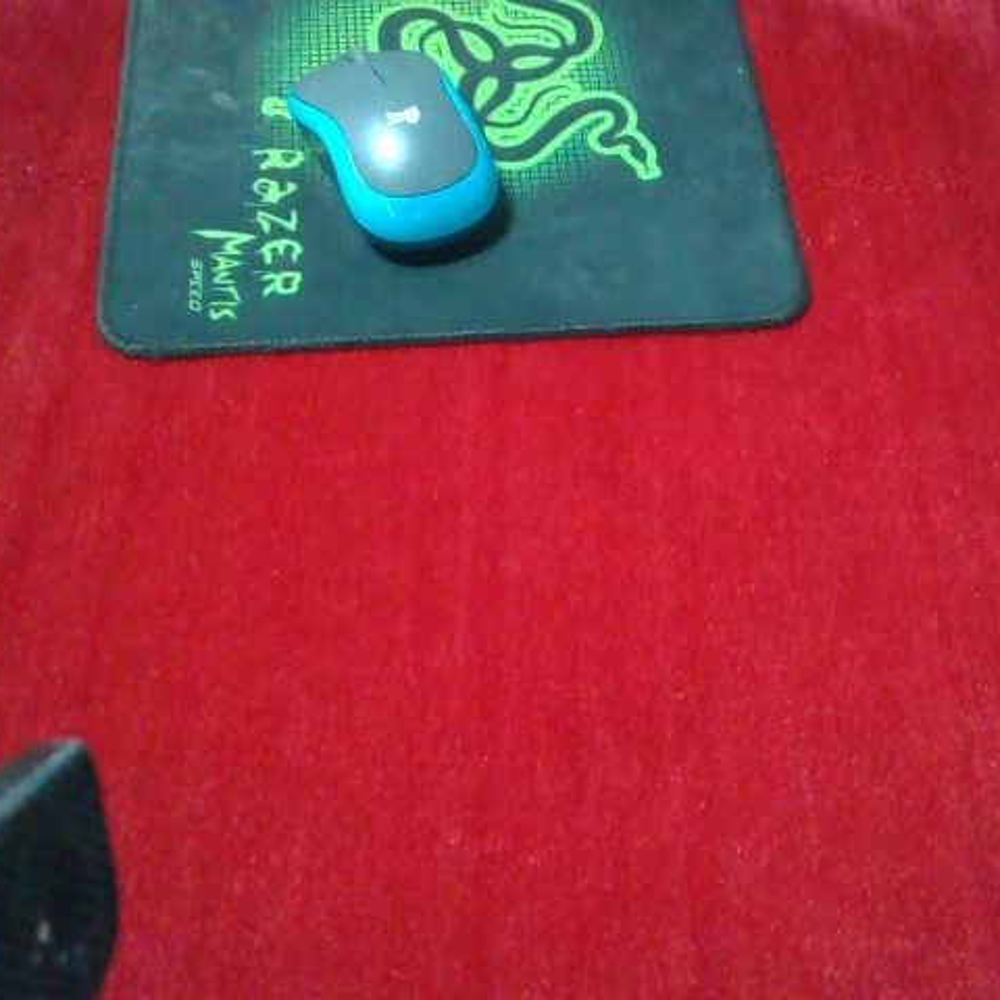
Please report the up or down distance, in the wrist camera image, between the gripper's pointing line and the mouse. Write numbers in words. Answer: up: one inch
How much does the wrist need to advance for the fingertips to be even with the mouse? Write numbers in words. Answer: fourteen inches
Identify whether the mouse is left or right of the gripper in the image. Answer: left
